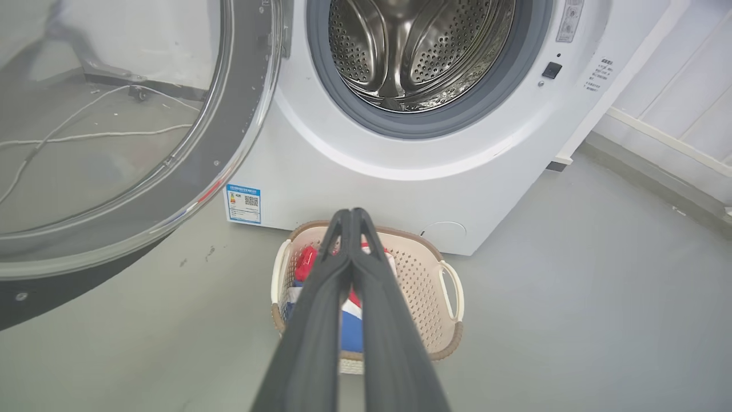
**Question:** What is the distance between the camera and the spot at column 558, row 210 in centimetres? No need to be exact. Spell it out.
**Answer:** one hundred four centimetres

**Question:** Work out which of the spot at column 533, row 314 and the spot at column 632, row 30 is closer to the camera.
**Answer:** the spot at column 632, row 30

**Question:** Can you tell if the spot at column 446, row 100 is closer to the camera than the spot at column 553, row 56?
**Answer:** nope

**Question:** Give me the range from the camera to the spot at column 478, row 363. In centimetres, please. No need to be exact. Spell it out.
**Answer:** fifty-six centimetres

